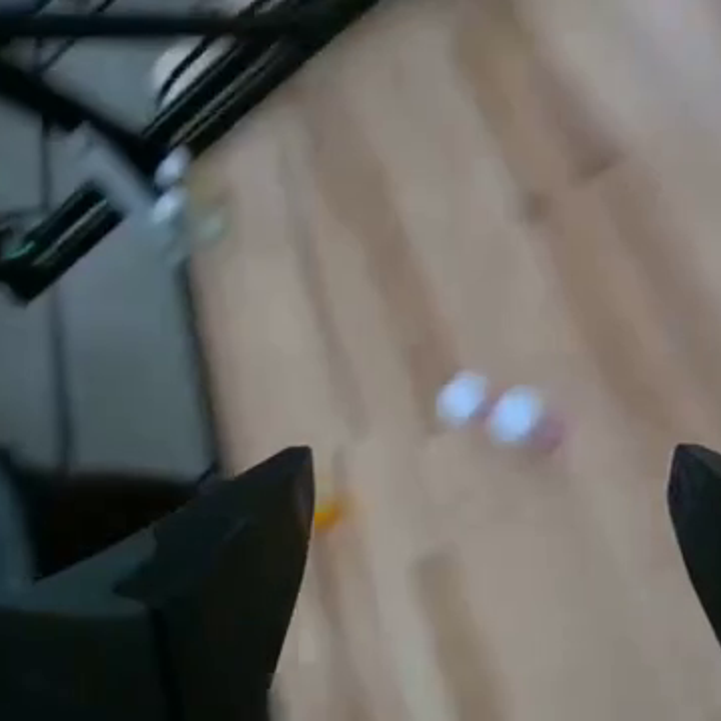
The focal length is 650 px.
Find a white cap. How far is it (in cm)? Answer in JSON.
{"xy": [517, 409], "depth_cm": 37.1}
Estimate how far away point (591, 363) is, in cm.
41.9
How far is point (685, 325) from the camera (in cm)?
39.3
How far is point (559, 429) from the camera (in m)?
0.419
